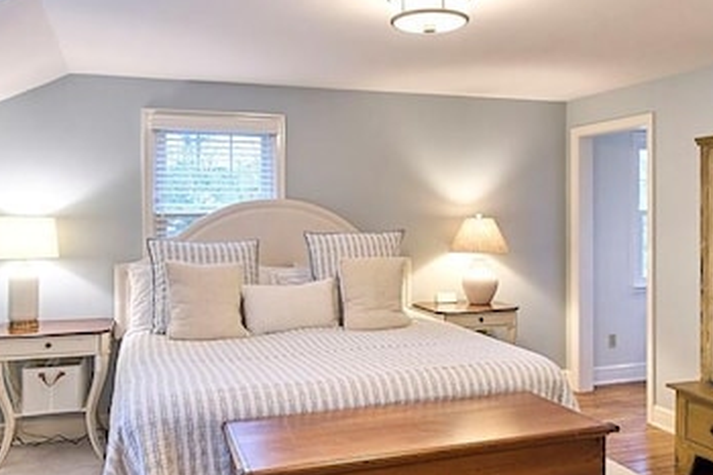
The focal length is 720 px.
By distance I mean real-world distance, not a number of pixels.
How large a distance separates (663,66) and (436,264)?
6.58 ft

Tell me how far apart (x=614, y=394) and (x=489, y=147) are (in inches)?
86.6

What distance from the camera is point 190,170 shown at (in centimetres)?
483

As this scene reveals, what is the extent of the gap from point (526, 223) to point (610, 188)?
0.96 meters

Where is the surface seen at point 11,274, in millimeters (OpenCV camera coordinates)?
(-2064, 231, 4380)

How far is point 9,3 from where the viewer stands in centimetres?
308

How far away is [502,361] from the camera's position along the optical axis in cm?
293

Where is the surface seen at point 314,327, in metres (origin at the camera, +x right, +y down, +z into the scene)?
(-0.23, 0.50, 3.92)

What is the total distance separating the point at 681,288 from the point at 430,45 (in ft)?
7.25

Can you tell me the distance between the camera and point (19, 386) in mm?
4272

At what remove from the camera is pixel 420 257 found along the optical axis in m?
5.30

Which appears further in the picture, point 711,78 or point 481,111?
point 481,111

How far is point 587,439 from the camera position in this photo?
2.24m

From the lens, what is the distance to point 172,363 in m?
3.03

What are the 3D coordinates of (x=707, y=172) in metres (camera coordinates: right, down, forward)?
(1.86, -0.34, 3.77)

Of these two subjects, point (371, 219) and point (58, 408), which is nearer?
point (58, 408)

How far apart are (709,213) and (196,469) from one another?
2.91 meters

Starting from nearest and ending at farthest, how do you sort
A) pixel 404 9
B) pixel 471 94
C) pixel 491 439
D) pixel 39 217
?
pixel 491 439 < pixel 404 9 < pixel 39 217 < pixel 471 94

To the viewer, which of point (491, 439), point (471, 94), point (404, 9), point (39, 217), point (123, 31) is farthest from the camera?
point (471, 94)

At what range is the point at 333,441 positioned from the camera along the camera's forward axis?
2.16 meters

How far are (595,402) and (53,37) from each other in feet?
14.2

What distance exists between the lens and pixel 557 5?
3.18 m

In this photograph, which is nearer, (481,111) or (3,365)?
(3,365)
